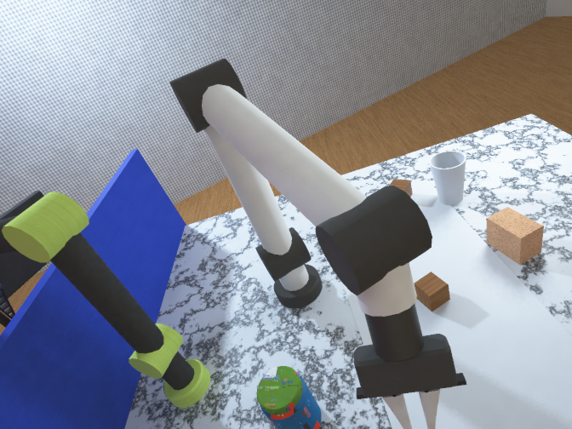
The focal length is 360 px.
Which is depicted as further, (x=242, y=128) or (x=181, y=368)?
(x=181, y=368)

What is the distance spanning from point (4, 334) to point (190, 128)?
7.803ft

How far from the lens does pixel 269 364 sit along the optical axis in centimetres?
68.7

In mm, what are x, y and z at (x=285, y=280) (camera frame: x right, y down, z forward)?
(0, 136, 750)

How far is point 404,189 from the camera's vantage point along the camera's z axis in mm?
894

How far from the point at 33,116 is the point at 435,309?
2.657m

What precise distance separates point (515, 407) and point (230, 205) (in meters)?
2.293

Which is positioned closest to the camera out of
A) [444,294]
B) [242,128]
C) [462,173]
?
[242,128]

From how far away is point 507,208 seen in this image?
69.6 cm

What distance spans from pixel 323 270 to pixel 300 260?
13.3 centimetres

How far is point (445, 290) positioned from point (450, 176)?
0.286m

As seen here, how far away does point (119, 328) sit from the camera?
22.25 inches

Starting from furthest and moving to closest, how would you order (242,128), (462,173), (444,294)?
(462,173) > (444,294) > (242,128)

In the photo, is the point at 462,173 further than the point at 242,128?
Yes

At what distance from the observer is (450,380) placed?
366mm

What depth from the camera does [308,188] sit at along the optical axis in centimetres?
38.2

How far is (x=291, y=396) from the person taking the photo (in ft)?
1.661

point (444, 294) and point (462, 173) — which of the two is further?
point (462, 173)

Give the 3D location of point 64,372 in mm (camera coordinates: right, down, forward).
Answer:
(-356, 254, 604)

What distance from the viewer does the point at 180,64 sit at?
8.347 feet

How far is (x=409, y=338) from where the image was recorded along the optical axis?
0.357 m

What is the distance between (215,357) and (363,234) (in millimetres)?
542

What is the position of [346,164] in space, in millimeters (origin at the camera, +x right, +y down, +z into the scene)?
(429, -353, 2551)
